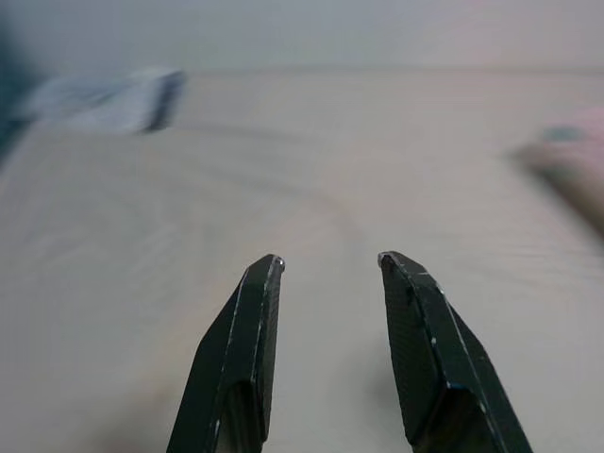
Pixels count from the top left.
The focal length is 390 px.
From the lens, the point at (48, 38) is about 0.79 metres away.
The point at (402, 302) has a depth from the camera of 0.09 metres.
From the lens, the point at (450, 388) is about 0.07 metres away.
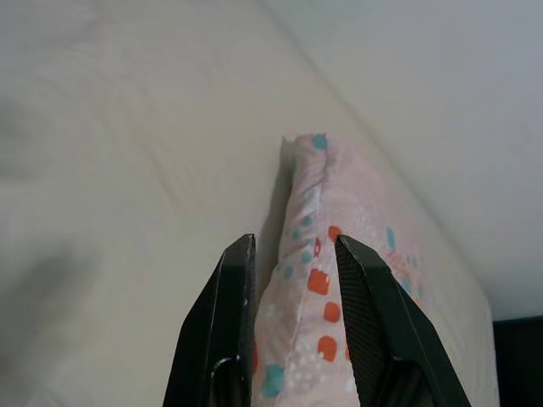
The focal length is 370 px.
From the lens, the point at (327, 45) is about 0.88 metres away.
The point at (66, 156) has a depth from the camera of 0.39 metres.
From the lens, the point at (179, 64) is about 0.56 metres away.
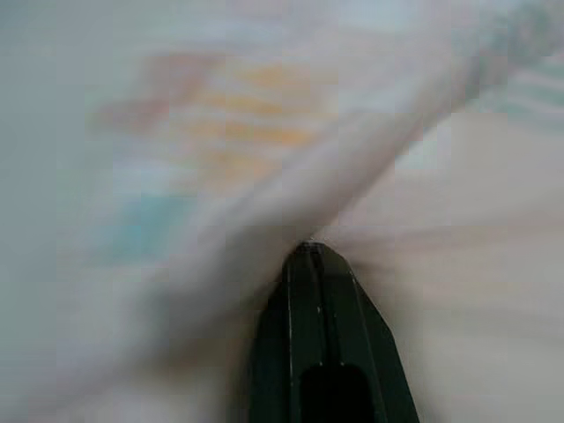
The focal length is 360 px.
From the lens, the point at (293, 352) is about 0.07 metres away.
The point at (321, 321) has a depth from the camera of 0.07 metres.
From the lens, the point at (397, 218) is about 0.10 metres away.
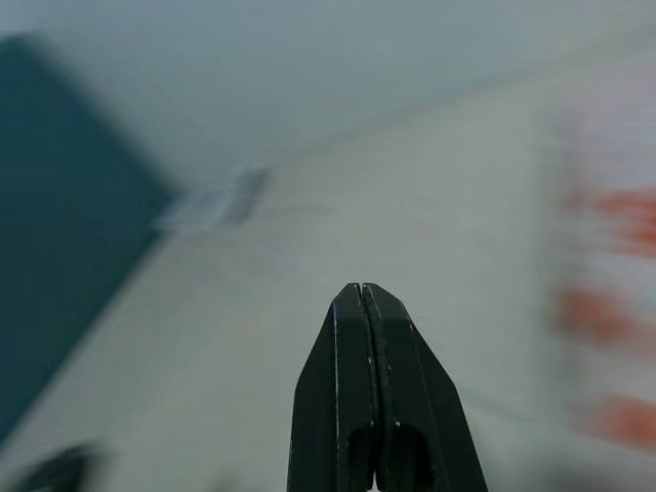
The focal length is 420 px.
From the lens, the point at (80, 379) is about 0.79 metres away.
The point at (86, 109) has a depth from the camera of 0.96 metres.
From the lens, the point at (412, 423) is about 0.07 metres away.
